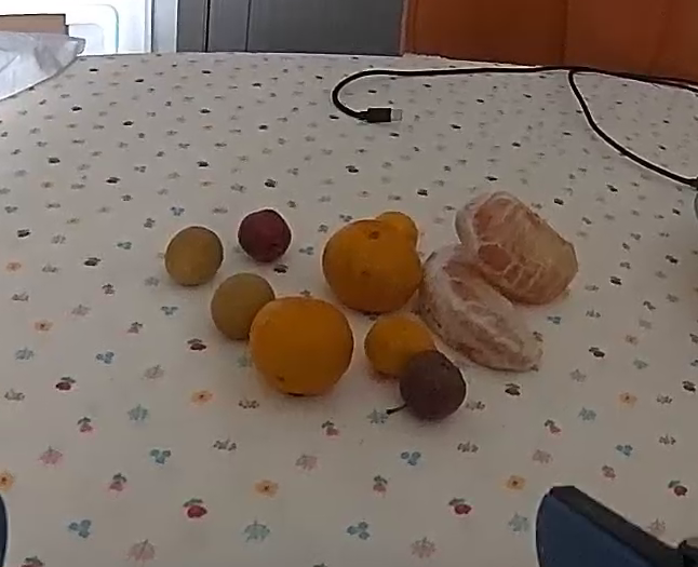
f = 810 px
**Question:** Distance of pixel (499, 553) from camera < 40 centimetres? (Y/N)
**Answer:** Y

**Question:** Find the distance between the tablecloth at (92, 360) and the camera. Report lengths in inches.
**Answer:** around 12.0 inches

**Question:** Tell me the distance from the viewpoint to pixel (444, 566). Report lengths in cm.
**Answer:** around 24.4 centimetres

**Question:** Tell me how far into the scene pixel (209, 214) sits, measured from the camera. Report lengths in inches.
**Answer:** around 16.2 inches

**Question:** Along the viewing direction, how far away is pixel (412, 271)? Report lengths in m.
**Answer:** around 0.349 metres

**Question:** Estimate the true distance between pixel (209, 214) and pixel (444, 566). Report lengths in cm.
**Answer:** around 23.4 centimetres

